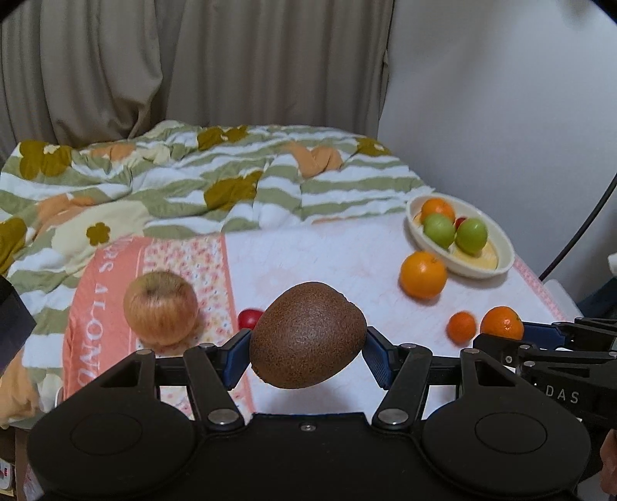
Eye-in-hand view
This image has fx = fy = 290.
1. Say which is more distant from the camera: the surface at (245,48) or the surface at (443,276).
the surface at (245,48)
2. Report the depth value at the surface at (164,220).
around 25.6 inches
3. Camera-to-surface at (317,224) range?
around 16.4 inches
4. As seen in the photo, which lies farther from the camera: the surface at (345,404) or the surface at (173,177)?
the surface at (173,177)
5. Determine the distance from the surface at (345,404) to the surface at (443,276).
around 7.3 inches
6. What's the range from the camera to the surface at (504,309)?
around 7.0 inches
